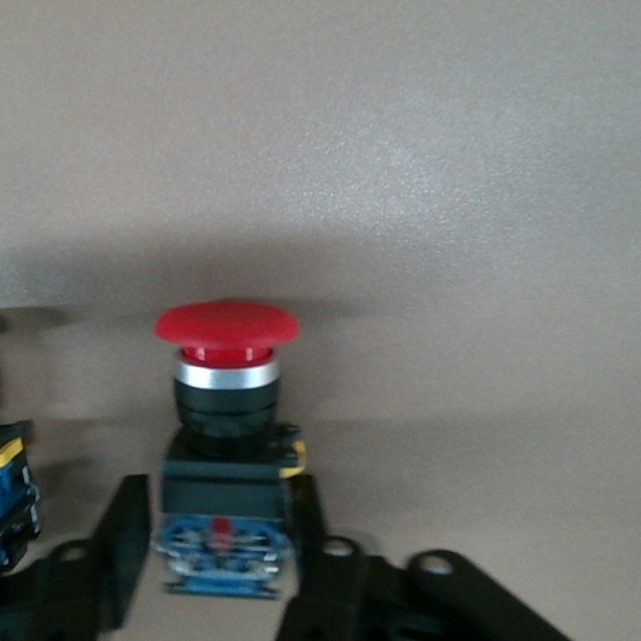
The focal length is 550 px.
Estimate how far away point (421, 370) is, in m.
0.167
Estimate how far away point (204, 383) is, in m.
0.145
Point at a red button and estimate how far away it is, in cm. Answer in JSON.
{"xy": [225, 328], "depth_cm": 14.4}
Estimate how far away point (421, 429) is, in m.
0.170
